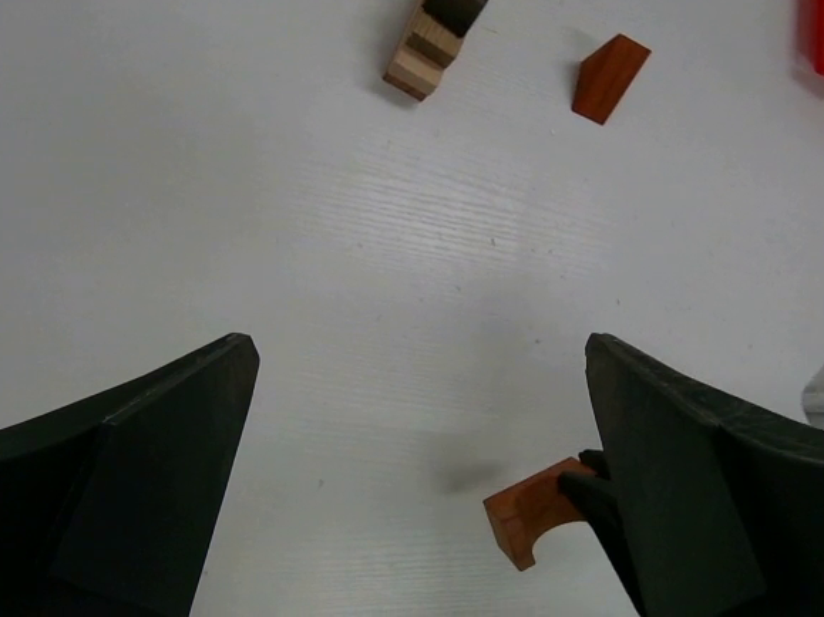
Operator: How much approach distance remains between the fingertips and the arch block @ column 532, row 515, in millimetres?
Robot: 9 mm
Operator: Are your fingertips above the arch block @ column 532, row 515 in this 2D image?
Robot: Yes
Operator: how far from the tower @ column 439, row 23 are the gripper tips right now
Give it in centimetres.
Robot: 23.8 cm
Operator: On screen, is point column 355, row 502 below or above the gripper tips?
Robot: Below
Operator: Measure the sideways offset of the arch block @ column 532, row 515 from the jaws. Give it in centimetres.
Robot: Right: 5.6 cm
